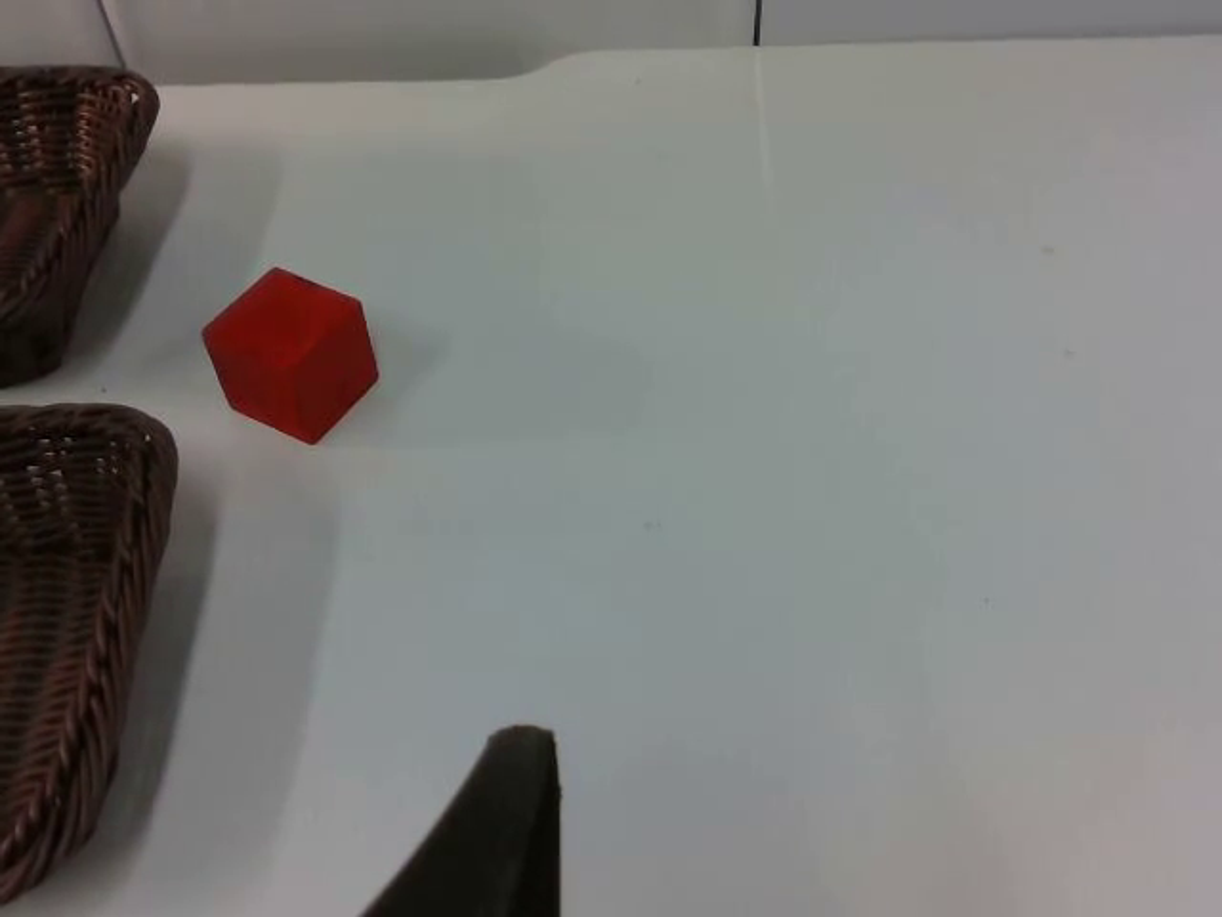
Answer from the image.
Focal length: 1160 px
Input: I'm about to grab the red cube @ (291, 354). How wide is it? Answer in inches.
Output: 3.0 in.
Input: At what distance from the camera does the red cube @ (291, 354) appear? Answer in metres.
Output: 0.495 m.
